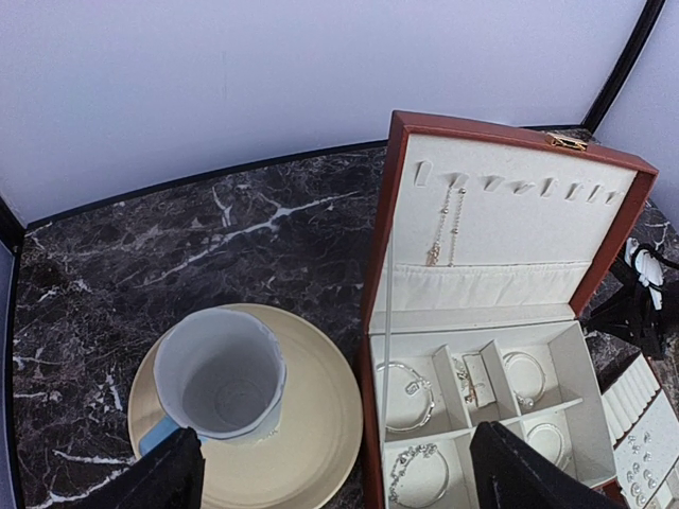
The box @ <503, 223> stays put; if you carried the beige saucer @ <295, 469> there, would you move it right or left across the image?
A. right
B. left
Answer: A
which way from the gripper is the mug in the image, left or right?
A. right
B. left
Answer: B
In the camera frame, which vertical direction should the end effector take to move toward the beige saucer @ <295, 469>: up or down?
A. down
B. up
Answer: A
Down or up in the picture: which way must the box @ <503, 223> go to end up at the beige saucer @ <295, 469>?
A. up
B. down
Answer: B
